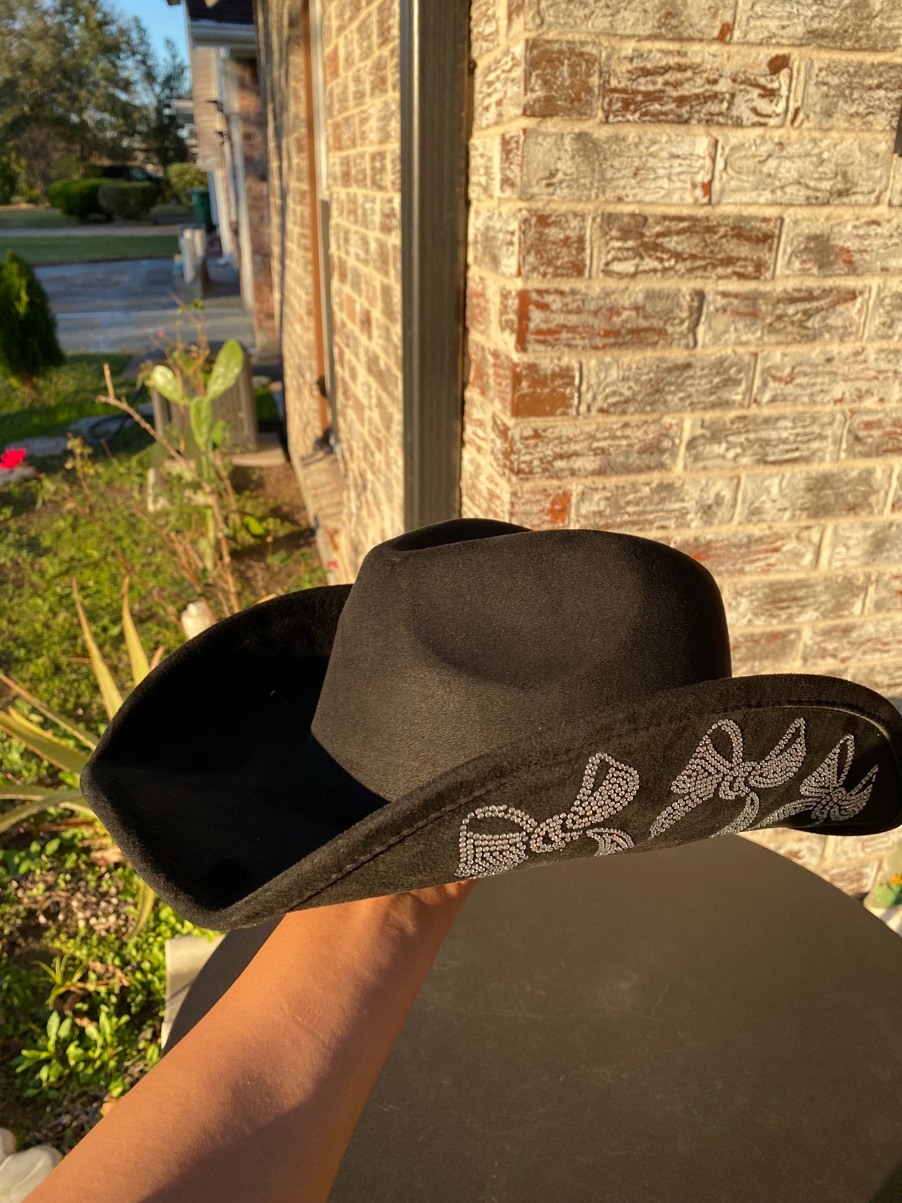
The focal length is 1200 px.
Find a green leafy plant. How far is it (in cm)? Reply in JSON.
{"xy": [196, 456], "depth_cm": 289.8}
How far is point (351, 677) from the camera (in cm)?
97.6
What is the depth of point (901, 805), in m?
0.921
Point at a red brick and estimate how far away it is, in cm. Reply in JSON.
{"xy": [616, 165], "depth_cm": 116.6}
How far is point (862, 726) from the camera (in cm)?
88.9
